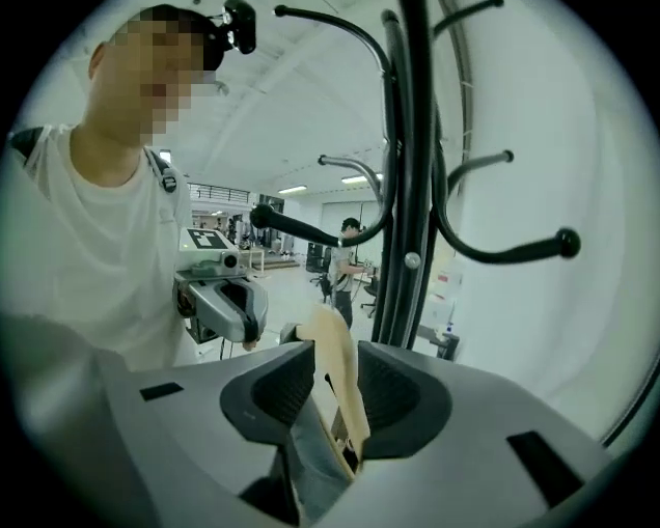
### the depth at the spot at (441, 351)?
I'd say 73.6cm.

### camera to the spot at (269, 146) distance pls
Roughly 241.8cm.

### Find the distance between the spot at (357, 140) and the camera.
About 210.3cm from the camera.

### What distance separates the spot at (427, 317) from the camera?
Close to 148.8cm.

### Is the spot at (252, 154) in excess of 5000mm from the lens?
nope

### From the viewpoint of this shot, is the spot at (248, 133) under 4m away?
yep

